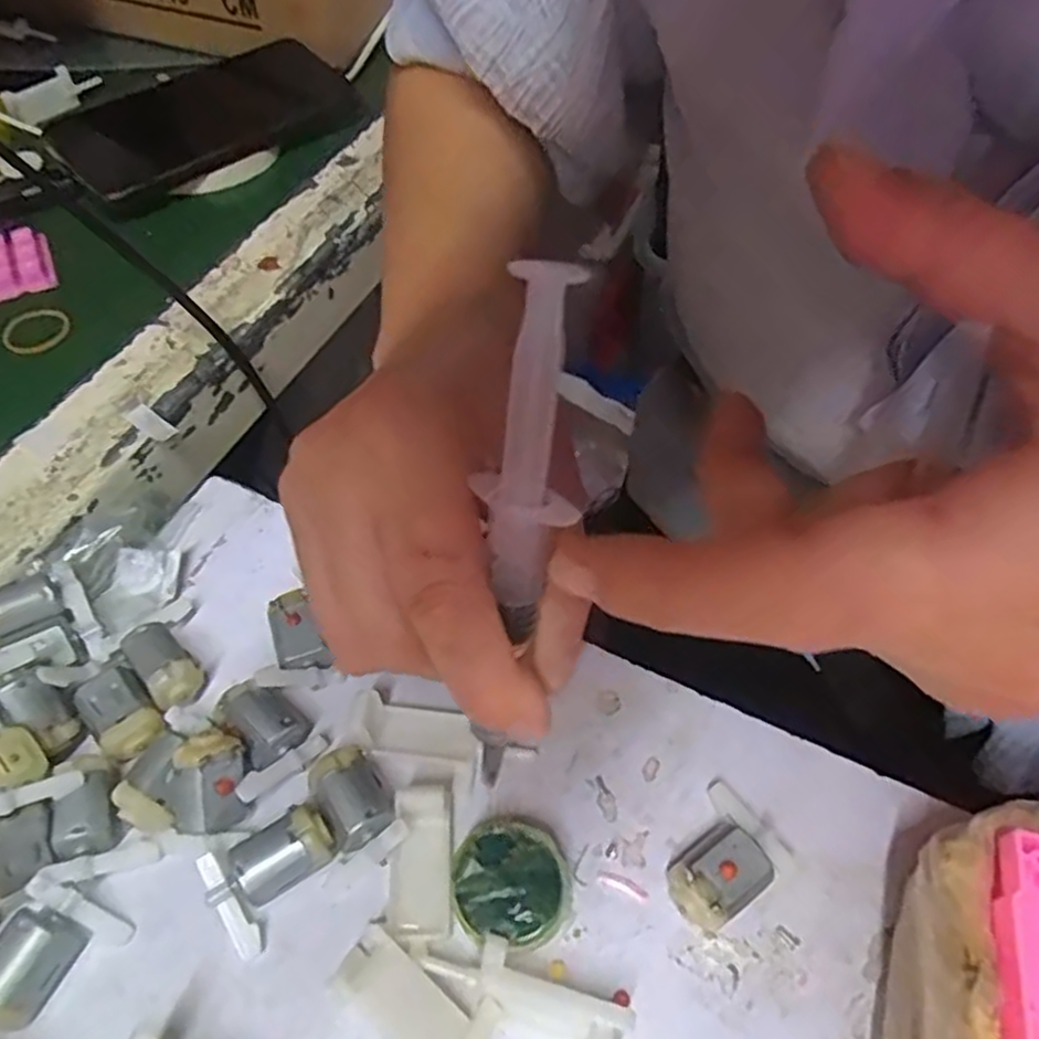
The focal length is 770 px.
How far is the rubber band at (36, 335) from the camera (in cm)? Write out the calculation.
Edges: (0, 339), (72, 325)
True span: about 3.5 cm
Apparent span = sqrt((72 - 0)^2 + (339 - 325)^2) = 73 px
Distance from the camera = focal length * true span / apparent span = 770 * 3.5 / 73 = 36.9 cm
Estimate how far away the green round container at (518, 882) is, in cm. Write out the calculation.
Edges: (512, 816), (513, 947)
True span: about 3.8 cm
Apparent span = sqrt((513 - 512)^2 + (947 - 816)^2) = 131 px
Distance from the camera = focal length * true span / apparent span = 770 * 3.8 / 131 = 22.3 cm
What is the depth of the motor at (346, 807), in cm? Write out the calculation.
Edges: (327, 752), (372, 839)
True span: about 3.0 cm
Apparent span = sqrt((372 - 327)^2 + (839 - 752)^2) = 98 px
Distance from the camera = focal length * true span / apparent span = 770 * 3.0 / 98 = 23.6 cm
